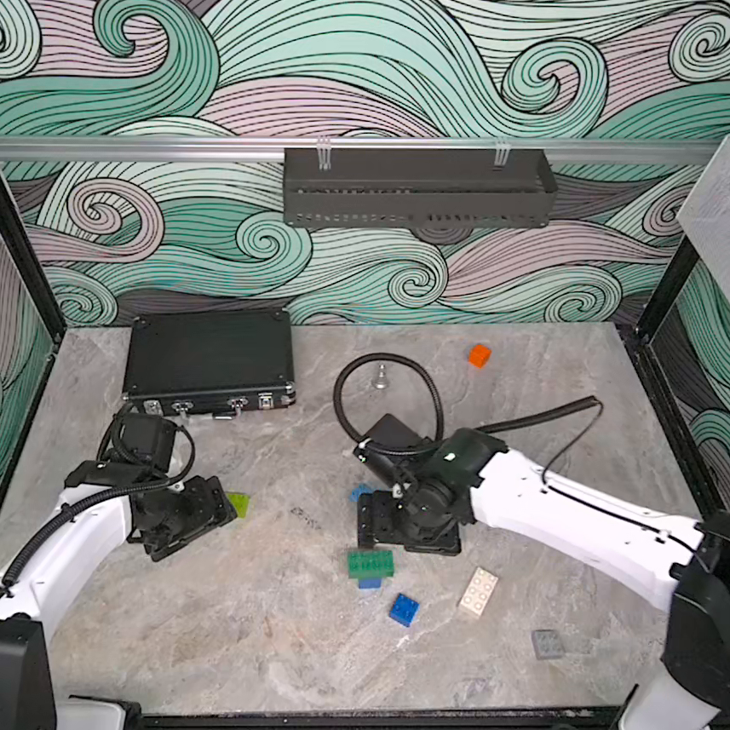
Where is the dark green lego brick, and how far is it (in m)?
(361, 565), 0.866 m
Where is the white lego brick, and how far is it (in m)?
(480, 585), 0.884 m
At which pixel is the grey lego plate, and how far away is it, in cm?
(548, 643), 83.1 cm
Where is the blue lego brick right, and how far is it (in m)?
(403, 609), 0.861 m
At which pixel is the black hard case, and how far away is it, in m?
(252, 364), 1.105 m
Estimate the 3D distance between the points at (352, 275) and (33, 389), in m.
0.653
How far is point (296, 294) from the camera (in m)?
1.209
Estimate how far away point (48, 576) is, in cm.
48.7
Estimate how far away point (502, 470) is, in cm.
57.1
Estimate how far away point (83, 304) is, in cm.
124.5
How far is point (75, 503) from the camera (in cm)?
55.7
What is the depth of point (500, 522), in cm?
57.0
